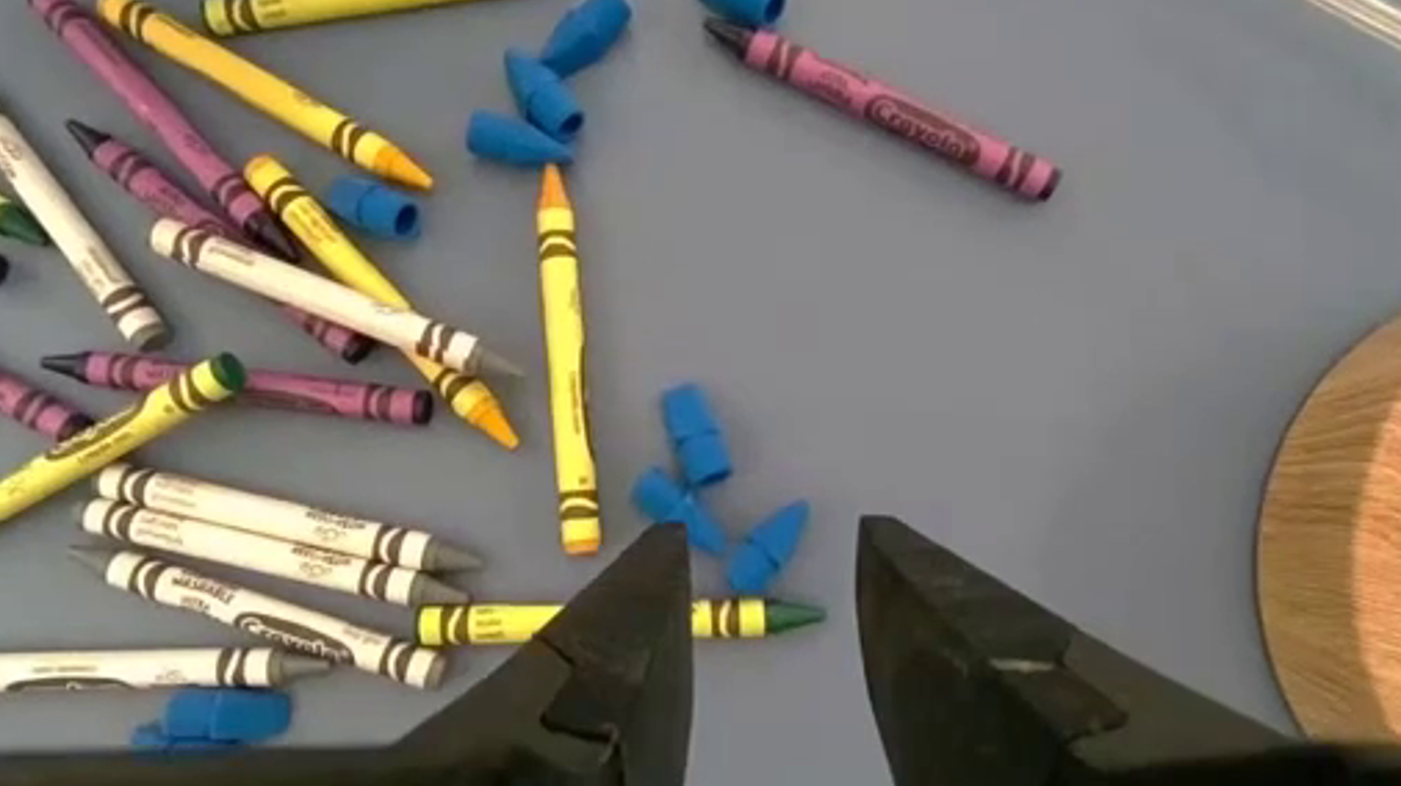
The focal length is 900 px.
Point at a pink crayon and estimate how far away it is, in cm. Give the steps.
Pixel: (771, 53)
Edge pixels: (704, 23), (1055, 188)
Span in pixels = √((1055 − 704)² + (188 − 23)²) = 388 px
True span ≈ 9.1 cm
Distance = focal length × true span / span in pixels = 900 × 9.1 / 388 = 21.1 cm
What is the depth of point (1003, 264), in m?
0.21
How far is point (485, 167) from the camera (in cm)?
21.6
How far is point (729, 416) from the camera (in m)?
0.21
